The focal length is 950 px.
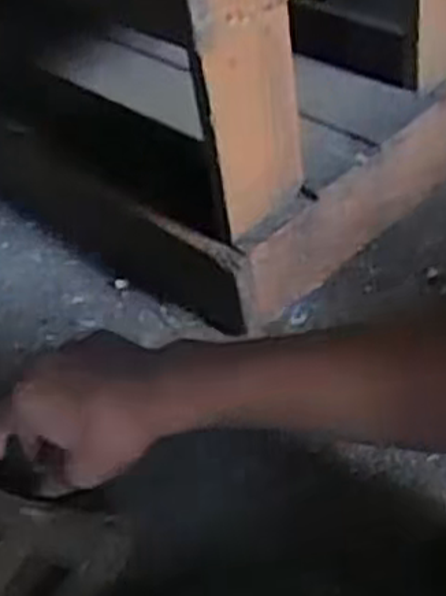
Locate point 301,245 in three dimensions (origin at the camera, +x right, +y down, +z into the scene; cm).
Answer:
(7.5, -5.0, 91.2)

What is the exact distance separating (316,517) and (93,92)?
0.634m

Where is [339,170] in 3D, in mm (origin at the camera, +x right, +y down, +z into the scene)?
(112, -122, 923)

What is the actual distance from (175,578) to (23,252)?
498 mm

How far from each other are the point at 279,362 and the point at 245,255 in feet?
1.308

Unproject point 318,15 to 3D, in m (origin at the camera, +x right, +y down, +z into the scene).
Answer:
(0.108, -0.322, 1.094)

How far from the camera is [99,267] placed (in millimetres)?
1043

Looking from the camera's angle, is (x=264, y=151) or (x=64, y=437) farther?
(x=264, y=151)

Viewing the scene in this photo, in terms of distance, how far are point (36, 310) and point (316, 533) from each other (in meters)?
0.427

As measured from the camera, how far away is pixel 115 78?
1.162 metres

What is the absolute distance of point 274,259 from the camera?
0.894 metres

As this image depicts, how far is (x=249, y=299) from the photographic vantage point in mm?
912

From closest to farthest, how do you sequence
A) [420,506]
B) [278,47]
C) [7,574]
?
[7,574] < [420,506] < [278,47]

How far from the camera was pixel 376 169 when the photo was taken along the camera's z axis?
3.162 feet

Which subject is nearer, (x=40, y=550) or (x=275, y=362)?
(x=275, y=362)

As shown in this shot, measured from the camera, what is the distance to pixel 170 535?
0.728 metres

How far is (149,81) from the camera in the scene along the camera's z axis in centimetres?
119.5

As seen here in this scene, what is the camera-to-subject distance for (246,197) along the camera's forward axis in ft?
3.379

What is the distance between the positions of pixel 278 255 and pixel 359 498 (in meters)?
0.250

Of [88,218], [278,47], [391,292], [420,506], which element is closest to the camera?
[420,506]

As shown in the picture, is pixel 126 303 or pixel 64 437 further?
pixel 126 303

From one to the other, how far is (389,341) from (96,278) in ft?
1.904

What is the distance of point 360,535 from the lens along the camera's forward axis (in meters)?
0.742
